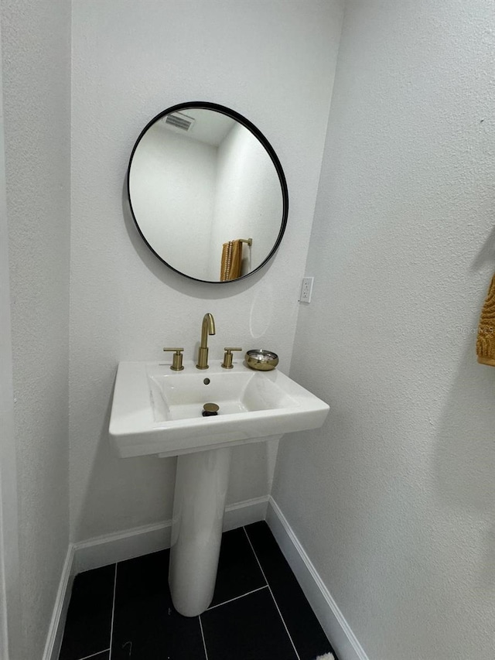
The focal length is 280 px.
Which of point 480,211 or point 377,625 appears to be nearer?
point 480,211

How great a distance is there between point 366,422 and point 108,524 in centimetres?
106

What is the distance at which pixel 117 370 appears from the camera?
0.96m

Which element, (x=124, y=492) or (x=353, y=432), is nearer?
(x=353, y=432)

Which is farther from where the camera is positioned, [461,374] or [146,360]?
[146,360]

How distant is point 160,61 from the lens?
0.85m

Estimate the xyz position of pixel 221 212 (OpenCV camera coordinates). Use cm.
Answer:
(-9, -43, 101)

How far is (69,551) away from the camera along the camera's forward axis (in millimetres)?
1027

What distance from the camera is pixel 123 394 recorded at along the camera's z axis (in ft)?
2.54

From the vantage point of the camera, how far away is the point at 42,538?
71 cm

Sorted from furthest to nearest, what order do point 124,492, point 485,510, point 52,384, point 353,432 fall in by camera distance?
1. point 124,492
2. point 353,432
3. point 52,384
4. point 485,510

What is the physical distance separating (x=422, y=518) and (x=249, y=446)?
721 millimetres

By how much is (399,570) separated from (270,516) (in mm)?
726

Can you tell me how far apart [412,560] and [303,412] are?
17.8 inches

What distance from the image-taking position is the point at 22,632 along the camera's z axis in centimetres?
57

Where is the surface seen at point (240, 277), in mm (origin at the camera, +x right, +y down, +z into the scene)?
(-25, -200, 1057)

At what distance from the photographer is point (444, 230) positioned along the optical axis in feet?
2.17

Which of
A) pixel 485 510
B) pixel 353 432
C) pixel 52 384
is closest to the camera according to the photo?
pixel 485 510

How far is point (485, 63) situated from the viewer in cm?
59

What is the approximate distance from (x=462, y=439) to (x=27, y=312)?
0.97 meters

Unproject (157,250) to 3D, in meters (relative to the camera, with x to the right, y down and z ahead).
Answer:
(-0.30, -0.27, 0.94)

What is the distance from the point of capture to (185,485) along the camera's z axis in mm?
933

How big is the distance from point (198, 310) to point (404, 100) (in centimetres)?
89
